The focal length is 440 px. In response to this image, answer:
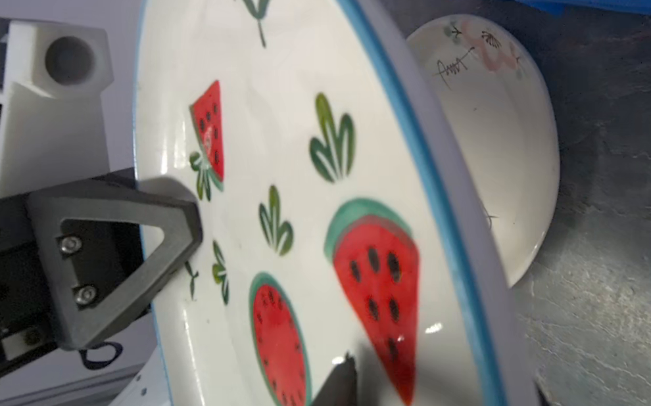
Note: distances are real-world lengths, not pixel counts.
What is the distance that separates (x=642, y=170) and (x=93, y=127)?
290 mm

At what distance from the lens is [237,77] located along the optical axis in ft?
0.447

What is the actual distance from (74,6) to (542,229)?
579 millimetres

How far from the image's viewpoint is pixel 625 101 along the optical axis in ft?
0.707

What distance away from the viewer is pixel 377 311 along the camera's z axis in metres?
0.091

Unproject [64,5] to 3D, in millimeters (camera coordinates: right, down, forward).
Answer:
(-294, -220, 574)

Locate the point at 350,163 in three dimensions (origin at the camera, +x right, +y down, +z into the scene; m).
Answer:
(0.006, -0.008, 0.090)

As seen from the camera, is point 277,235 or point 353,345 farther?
point 277,235

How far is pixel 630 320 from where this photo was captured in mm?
225

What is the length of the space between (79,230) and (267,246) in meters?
0.123

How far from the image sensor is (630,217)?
220 mm

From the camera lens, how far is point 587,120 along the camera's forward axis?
237mm

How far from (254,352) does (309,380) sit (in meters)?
0.041

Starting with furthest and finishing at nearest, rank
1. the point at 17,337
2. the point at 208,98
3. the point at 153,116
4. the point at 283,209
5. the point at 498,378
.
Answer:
the point at 17,337, the point at 153,116, the point at 208,98, the point at 283,209, the point at 498,378

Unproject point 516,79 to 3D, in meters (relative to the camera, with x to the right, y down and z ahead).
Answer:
(0.124, -0.074, 0.263)

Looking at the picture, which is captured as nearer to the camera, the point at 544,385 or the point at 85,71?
the point at 85,71

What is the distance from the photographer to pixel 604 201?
23.2 centimetres

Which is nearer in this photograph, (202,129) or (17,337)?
(202,129)

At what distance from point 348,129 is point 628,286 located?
0.221m

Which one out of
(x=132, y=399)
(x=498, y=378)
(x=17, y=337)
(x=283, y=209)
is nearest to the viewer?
(x=498, y=378)

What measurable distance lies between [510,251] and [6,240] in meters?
0.253

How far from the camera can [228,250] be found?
0.171 metres

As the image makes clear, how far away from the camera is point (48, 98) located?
9.37 inches
